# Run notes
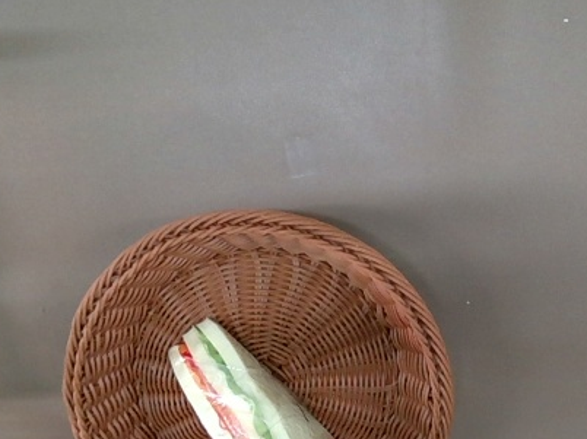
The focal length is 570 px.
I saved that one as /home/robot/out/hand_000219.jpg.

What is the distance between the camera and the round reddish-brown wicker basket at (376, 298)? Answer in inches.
about 16.6 inches

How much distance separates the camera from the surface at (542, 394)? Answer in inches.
about 17.8 inches

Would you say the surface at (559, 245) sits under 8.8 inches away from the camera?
no

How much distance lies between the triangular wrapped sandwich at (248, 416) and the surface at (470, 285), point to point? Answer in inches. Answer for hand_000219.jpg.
about 8.0 inches

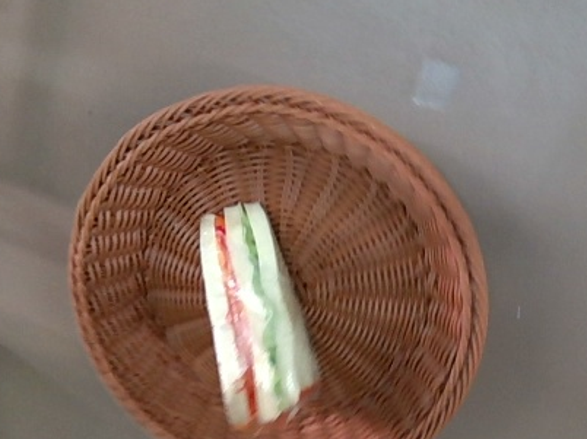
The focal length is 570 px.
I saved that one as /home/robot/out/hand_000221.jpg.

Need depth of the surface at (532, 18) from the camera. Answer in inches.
about 14.3 inches

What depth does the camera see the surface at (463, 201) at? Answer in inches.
about 15.6 inches

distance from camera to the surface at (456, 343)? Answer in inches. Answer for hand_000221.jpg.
about 14.4 inches

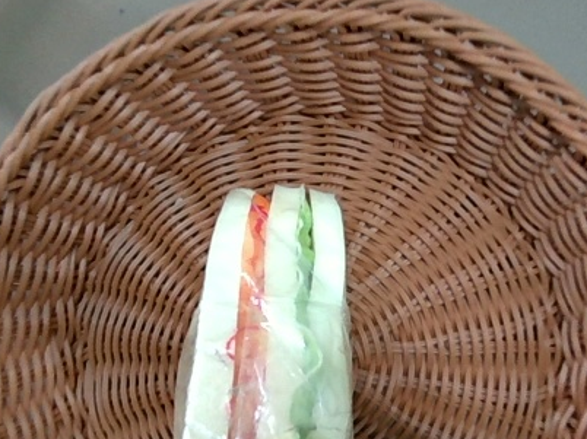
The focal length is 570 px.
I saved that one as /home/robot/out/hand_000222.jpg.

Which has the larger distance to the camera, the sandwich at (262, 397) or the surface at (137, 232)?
the surface at (137, 232)

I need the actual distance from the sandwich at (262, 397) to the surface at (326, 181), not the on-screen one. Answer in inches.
about 4.5 inches

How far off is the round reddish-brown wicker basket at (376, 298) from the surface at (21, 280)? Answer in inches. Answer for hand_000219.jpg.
about 11.6 inches

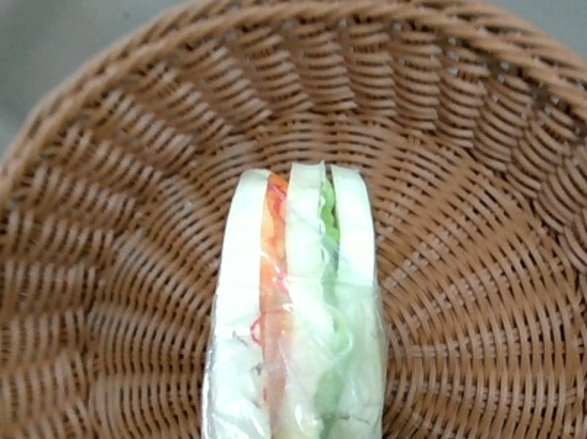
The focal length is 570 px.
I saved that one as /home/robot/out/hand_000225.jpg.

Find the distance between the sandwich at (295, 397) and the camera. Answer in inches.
about 5.7 inches

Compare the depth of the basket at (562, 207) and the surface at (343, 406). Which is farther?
the basket at (562, 207)

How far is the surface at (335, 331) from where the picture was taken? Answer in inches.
about 6.2 inches

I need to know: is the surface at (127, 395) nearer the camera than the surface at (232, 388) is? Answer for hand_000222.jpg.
no

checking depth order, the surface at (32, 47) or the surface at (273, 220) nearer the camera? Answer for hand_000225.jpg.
the surface at (273, 220)

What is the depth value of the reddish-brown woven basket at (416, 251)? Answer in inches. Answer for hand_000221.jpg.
about 15.7 inches

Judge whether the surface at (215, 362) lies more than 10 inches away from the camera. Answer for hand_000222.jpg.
no

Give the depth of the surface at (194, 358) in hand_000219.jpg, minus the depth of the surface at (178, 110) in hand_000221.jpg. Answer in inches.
2.2 inches

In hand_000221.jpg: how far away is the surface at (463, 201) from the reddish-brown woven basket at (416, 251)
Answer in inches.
about 1.9 inches

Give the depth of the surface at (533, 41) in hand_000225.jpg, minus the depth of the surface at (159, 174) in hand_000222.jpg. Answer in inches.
-2.6 inches

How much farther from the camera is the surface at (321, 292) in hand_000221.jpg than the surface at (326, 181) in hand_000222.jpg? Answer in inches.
6.5 inches

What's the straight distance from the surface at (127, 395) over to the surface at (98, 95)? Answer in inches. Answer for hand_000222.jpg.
about 5.0 inches

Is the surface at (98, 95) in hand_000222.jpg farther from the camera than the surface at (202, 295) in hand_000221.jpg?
no

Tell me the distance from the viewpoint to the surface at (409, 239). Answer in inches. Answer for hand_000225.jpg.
about 9.2 inches

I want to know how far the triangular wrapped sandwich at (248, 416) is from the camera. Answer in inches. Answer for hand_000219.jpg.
about 14.9 inches

